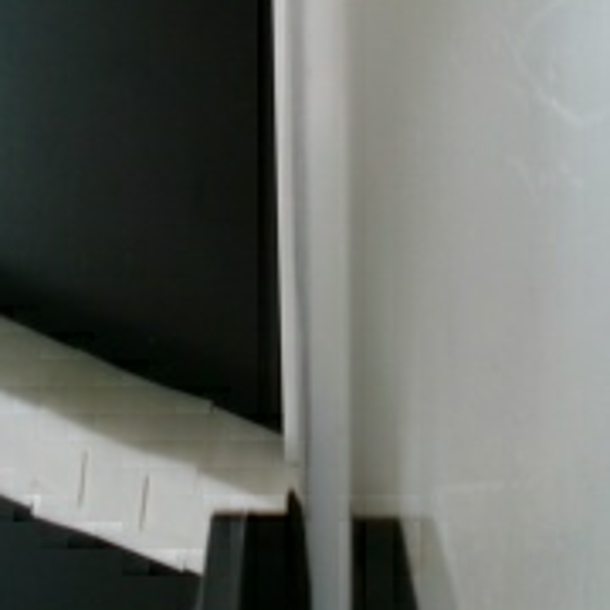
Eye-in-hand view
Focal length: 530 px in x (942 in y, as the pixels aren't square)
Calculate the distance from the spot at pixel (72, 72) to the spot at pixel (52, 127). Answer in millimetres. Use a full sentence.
The distance of the spot at pixel (72, 72) from the spot at pixel (52, 127) is about 13 millimeters.
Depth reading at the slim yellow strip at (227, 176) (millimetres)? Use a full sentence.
The camera can't see the slim yellow strip from here.
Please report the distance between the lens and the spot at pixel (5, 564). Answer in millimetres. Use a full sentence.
The spot at pixel (5, 564) appears at a camera distance of 211 millimeters.
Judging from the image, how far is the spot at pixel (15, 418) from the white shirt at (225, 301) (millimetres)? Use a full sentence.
I can't answer that: there isn't a white shirt in the photo.
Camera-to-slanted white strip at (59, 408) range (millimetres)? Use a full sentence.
The estimated depth of the slanted white strip at (59, 408) from the camera is 176 millimeters.
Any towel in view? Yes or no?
No.
